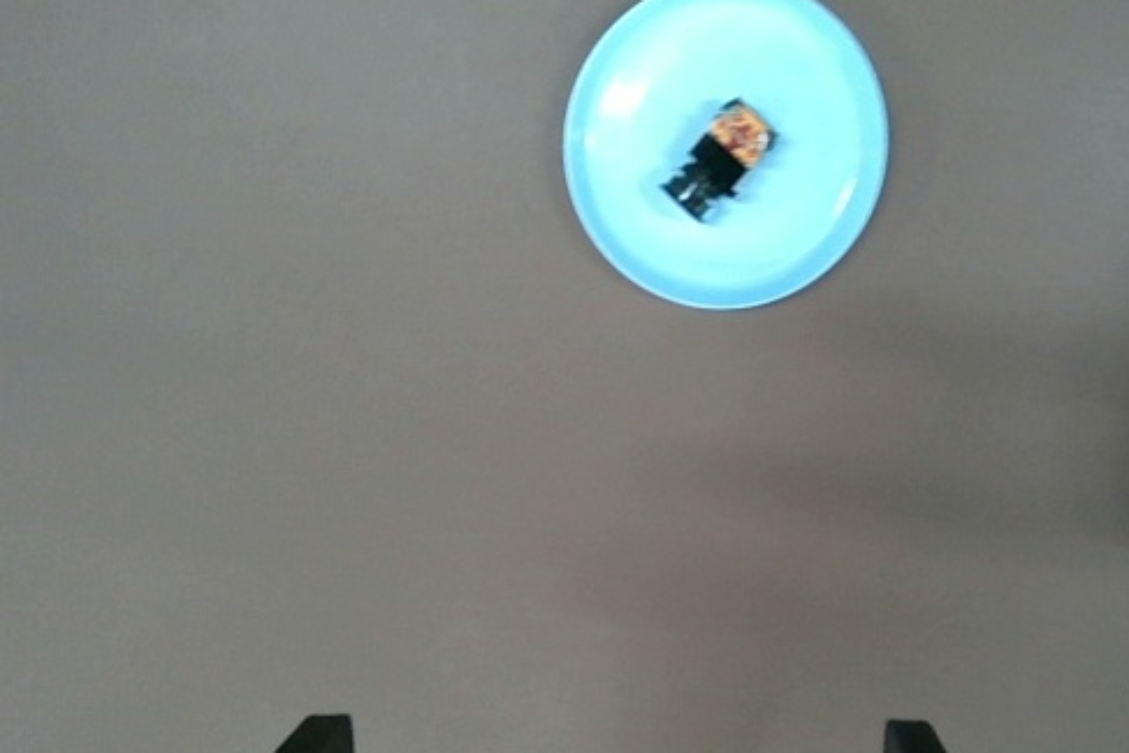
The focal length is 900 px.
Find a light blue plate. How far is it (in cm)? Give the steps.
Pixel: (717, 38)
Edge pixels: (564, 142), (886, 142)
Apparent size = 886 - 564 = 322 px
Physical size ≈ 18.9 cm
Depth = focal length × physical size / apparent size = 900 × 18.9 / 322 = 52.8 cm
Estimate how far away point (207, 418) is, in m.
0.59
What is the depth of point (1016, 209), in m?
0.55
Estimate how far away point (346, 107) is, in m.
0.54
